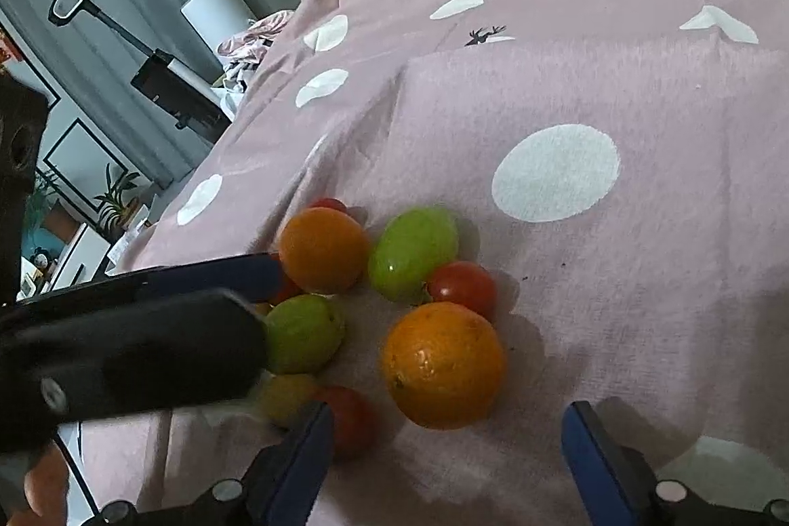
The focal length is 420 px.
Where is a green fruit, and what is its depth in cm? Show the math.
Pixel: (419, 239)
Endpoints: (381, 294), (445, 210)
Size in pixels = √((445 - 381)² + (294 - 210)²) = 106 px
Real size ≈ 4.5 cm
Distance from the camera = focal length · real size / size in pixels = 420 · 4.5 / 106 = 17.8 cm
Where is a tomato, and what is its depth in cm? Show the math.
Pixel: (460, 282)
Endpoints: (431, 274), (496, 296)
Size in pixels = √((496 - 431)² + (296 - 274)²) = 69 px
Real size ≈ 2.6 cm
Distance from the camera = focal length · real size / size in pixels = 420 · 2.6 / 69 = 15.8 cm
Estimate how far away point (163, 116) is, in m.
1.479
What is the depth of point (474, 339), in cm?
12.7
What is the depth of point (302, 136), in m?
0.347
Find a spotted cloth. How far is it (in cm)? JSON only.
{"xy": [615, 62], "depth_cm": 20.3}
